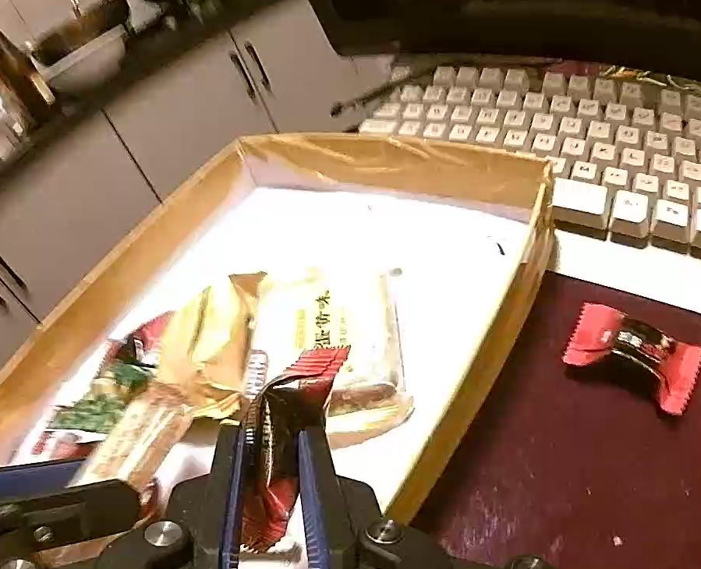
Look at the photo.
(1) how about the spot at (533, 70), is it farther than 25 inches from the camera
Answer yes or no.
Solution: no
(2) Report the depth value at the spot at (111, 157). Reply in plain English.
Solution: It's about 34.9 inches away.
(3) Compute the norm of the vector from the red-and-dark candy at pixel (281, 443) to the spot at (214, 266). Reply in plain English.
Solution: Roughly 8.1 inches.
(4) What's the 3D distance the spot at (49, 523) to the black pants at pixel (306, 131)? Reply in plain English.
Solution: This photo doesn't show any black pants.
